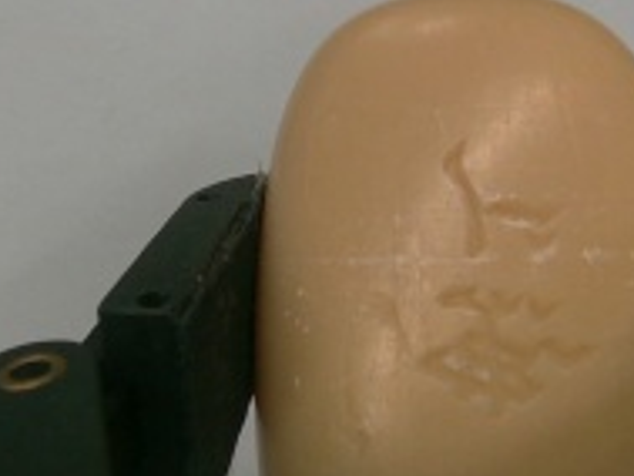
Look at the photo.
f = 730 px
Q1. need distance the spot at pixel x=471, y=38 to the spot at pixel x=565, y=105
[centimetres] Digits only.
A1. 1.4

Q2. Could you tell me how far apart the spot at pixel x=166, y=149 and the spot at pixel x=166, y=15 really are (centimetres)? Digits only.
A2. 5.4

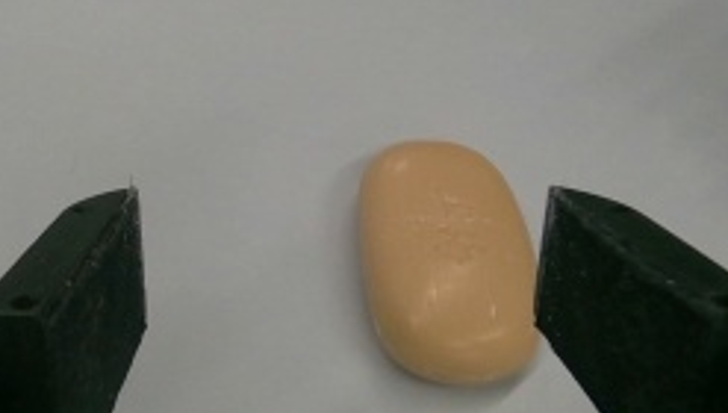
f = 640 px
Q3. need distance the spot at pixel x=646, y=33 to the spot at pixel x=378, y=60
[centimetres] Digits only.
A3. 14.2

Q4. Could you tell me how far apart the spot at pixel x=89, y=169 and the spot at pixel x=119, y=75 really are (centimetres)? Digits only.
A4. 5.4

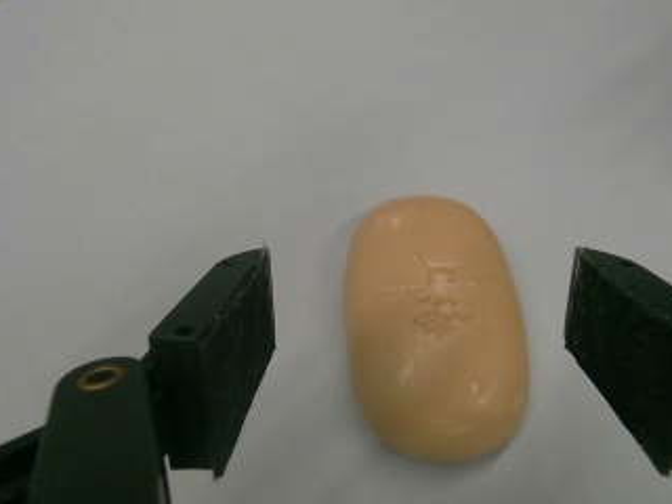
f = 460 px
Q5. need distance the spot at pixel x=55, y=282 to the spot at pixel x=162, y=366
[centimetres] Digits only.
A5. 13.8

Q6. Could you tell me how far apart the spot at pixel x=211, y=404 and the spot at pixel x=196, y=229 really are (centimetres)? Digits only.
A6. 13.0

